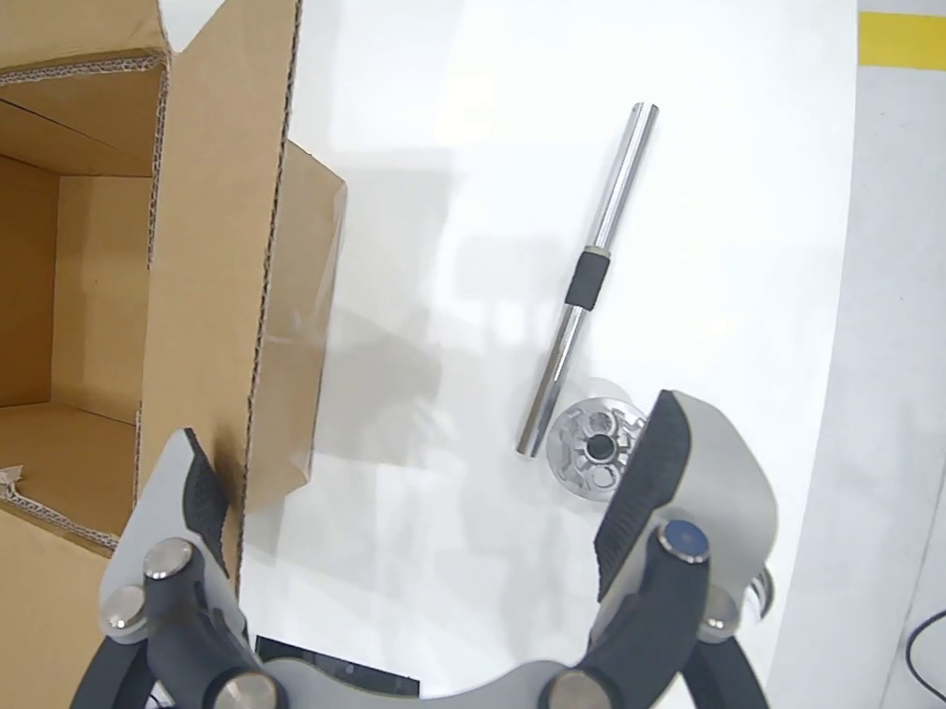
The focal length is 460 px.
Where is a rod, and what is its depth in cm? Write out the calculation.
Pixel: (597, 253)
Edge pixels: (528, 456), (645, 105)
Apparent span = √((645 - 528)² + (456 - 105)²) = 370 px
Actual span ≈ 23.5 cm
Distance from the camera = focal length × actual span / apparent span = 460 × 23.5 / 370 = 29.2 cm
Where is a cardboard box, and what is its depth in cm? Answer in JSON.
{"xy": [97, 235], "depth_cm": 39.7}
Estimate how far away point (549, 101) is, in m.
0.293
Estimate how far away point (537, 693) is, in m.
0.057
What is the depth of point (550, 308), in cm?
30.4
